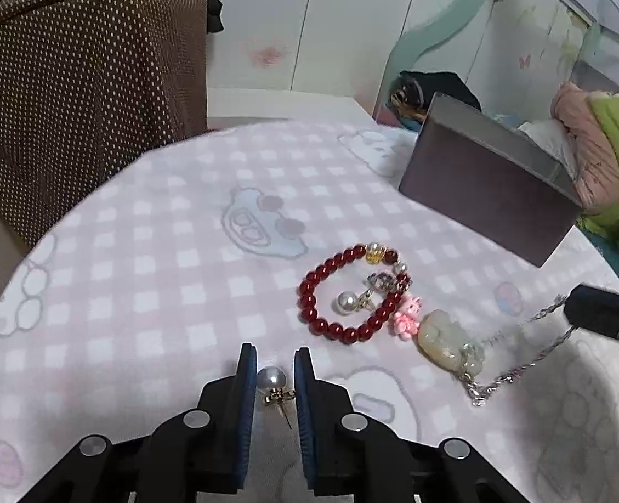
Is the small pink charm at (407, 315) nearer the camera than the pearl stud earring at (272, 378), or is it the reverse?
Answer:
the pearl stud earring
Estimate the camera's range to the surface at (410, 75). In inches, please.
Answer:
44.4 inches
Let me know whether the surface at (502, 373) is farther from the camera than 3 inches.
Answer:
yes
